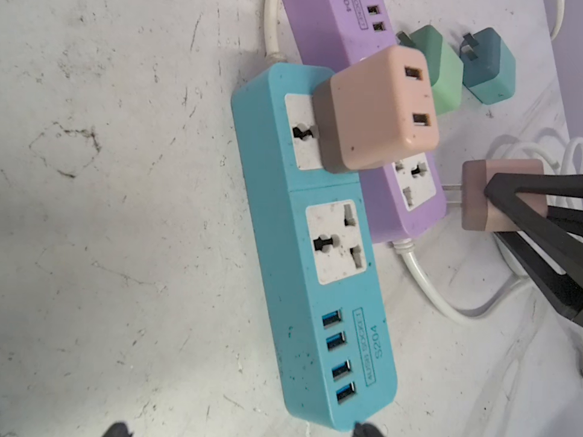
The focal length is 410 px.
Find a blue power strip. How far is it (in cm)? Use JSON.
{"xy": [308, 213], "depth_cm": 18.4}
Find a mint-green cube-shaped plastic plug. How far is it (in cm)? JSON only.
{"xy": [445, 65], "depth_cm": 28.0}
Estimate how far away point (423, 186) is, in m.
0.24
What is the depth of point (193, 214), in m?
0.19
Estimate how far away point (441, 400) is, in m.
0.27
